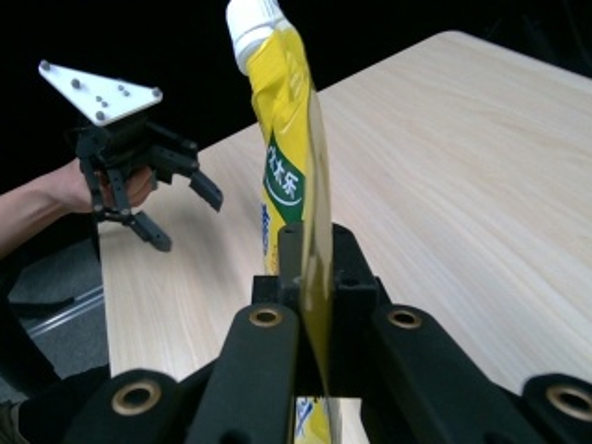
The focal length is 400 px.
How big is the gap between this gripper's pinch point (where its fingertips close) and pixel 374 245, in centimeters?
28.9

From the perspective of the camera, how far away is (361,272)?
8.1 centimetres

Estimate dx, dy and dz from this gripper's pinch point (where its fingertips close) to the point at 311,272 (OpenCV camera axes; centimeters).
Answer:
(0.1, 0.3, -3.6)

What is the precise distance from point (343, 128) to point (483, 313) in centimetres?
29.8

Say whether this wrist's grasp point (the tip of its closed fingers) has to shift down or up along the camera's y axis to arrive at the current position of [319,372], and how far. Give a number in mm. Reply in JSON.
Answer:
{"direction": "down", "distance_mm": 22}

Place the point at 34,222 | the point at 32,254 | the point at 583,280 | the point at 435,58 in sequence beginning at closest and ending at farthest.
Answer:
the point at 583,280
the point at 34,222
the point at 435,58
the point at 32,254

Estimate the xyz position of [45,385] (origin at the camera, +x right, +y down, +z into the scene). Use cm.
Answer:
(-40.8, 26.7, 62.6)

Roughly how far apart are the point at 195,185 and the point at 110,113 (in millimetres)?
96

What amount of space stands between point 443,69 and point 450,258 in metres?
0.32

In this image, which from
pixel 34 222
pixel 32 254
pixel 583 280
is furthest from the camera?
pixel 32 254

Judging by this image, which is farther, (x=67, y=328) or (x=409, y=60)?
(x=67, y=328)

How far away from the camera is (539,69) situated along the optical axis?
0.51 m

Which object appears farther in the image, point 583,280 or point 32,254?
point 32,254

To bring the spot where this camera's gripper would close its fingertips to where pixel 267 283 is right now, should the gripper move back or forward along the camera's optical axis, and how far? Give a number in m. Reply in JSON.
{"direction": "back", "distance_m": 0.023}

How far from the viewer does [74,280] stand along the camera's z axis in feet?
4.57

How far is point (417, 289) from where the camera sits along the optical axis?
0.35 metres

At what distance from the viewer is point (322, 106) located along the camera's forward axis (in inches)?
22.80

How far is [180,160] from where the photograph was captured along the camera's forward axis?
1.234 ft

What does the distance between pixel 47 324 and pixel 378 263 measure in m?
1.35

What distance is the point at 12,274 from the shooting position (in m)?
0.46

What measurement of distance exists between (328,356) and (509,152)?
0.42 metres

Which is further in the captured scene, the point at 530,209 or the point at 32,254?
the point at 32,254

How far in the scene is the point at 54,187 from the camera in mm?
416

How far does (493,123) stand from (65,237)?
4.241 ft

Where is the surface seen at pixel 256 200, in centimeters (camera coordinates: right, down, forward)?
(-4.8, -2.5, 48.0)

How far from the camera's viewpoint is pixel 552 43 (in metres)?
1.31

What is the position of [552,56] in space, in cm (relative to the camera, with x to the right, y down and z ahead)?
(81.5, -52.9, 132.7)
